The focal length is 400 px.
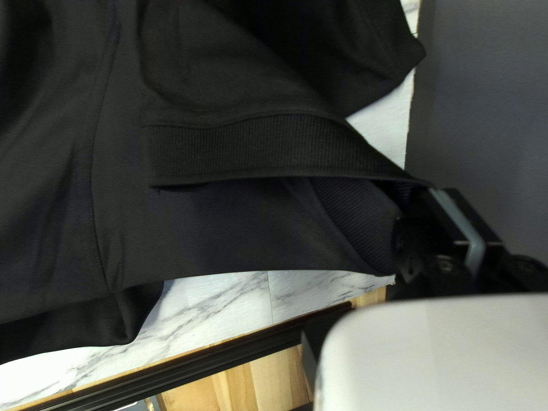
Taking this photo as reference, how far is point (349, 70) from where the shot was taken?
326 mm

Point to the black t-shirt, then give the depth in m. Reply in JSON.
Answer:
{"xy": [29, 190], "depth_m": 0.264}

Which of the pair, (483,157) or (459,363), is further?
(483,157)

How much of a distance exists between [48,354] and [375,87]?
372 millimetres

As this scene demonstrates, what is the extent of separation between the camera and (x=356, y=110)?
0.351 meters

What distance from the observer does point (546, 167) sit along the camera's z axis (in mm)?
315

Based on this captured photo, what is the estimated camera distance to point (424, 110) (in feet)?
1.293

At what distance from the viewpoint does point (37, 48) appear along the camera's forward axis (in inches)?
10.17

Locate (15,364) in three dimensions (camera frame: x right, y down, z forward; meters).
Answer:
(-0.230, 0.142, 0.353)

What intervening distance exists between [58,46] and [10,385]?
0.301 m

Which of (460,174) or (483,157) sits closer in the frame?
(483,157)

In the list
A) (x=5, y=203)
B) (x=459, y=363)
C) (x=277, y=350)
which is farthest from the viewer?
(x=277, y=350)

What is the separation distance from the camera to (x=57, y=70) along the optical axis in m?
0.266

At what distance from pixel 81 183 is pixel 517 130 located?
1.108 feet

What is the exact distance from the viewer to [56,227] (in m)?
0.278

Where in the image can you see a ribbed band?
(235, 149)

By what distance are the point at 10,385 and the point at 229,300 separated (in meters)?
0.211

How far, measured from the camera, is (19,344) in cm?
32.2

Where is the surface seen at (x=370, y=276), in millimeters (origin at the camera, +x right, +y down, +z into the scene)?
(110, 81, 458)
